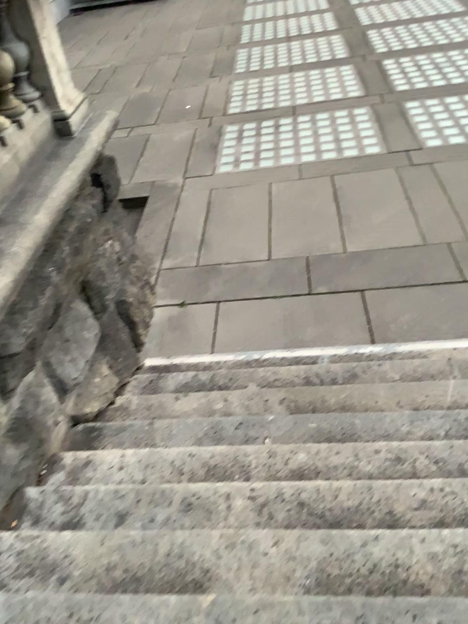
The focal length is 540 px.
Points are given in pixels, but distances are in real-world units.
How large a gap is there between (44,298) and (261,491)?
4.84 feet

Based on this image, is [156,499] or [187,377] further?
[187,377]

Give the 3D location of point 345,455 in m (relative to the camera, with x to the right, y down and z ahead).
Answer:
(0.56, 0.72, 2.71)

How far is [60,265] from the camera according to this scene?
9.84ft

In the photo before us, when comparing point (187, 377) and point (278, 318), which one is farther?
point (278, 318)

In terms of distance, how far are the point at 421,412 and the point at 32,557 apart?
2119 mm

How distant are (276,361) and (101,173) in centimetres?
192

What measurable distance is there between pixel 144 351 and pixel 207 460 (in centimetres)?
184

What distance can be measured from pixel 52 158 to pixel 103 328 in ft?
3.85

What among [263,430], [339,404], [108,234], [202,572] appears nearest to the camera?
[202,572]

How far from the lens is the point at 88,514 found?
96.1 inches

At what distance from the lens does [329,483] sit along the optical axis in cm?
250

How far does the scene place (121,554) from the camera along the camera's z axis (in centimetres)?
215

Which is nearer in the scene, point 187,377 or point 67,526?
point 67,526

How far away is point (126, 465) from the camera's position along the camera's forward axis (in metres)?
2.80

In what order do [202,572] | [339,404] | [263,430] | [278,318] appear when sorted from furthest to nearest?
[278,318]
[339,404]
[263,430]
[202,572]

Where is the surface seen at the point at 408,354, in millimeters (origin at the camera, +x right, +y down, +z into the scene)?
(1284, 310, 3971)

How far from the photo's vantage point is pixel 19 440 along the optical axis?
2.60 metres

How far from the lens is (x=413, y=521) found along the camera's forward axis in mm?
2187

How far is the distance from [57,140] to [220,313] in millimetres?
2063

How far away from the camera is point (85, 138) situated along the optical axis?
366 centimetres

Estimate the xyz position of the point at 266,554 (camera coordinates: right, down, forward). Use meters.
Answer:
(0.12, 0.93, 2.07)

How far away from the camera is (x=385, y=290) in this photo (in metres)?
4.75
